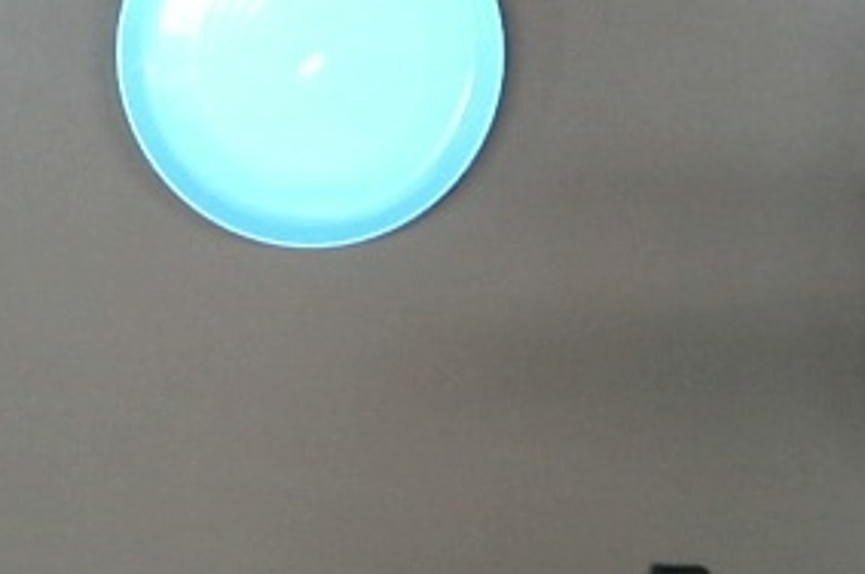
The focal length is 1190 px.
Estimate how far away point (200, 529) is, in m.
0.610
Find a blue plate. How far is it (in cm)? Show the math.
Position in the image: (310, 32)
Edge pixels: (117, 53), (502, 53)
Apparent size = 502 − 117 = 385 px
Real size ≈ 18.6 cm
Distance from the camera = focal length × real size ÷ apparent size = 1190 × 18.6 ÷ 385 = 57.5 cm
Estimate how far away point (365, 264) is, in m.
0.596
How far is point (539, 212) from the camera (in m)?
0.593
